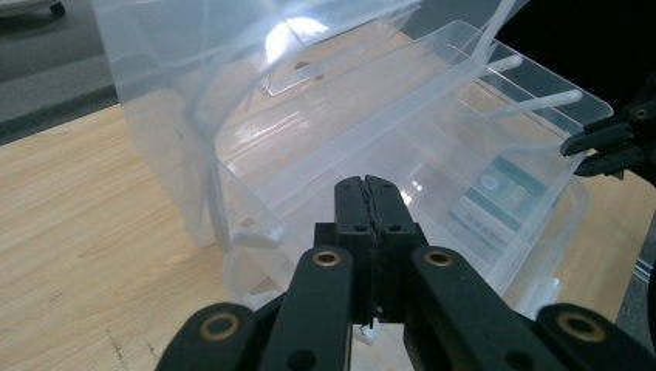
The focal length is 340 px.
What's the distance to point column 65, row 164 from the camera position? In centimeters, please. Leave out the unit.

37.5

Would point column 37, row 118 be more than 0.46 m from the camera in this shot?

yes

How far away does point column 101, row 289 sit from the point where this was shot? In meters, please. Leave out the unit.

0.303

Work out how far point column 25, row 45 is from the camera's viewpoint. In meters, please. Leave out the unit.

1.267

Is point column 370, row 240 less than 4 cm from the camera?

no

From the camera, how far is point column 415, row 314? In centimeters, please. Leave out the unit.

7.6

